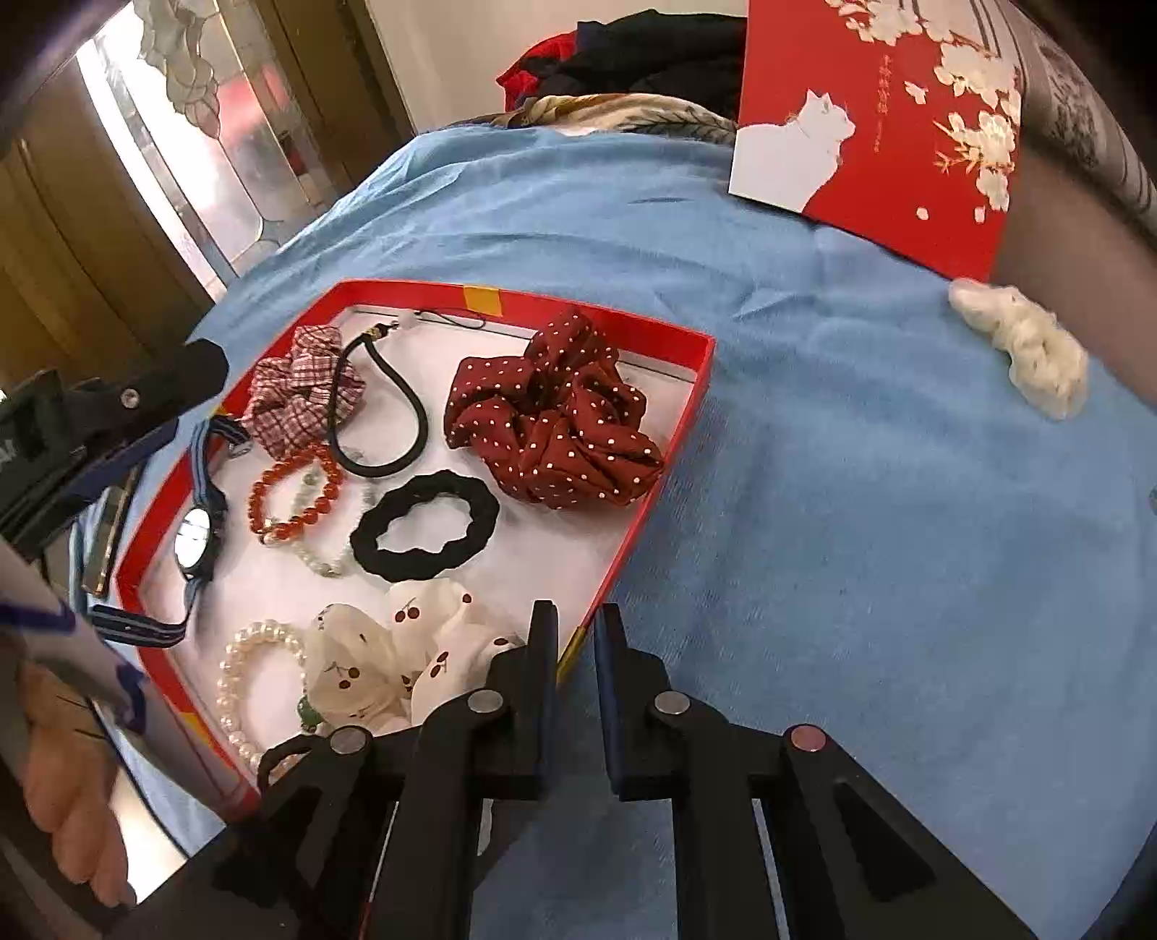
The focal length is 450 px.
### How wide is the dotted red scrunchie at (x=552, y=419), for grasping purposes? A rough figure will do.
It's about 6 centimetres across.

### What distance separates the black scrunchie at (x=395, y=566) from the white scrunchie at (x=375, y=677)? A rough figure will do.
About 5 centimetres, straight-line.

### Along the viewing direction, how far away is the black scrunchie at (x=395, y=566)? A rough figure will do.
Roughly 16 centimetres from the viewpoint.

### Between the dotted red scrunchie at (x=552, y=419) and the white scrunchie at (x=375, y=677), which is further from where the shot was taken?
Looks like the dotted red scrunchie.

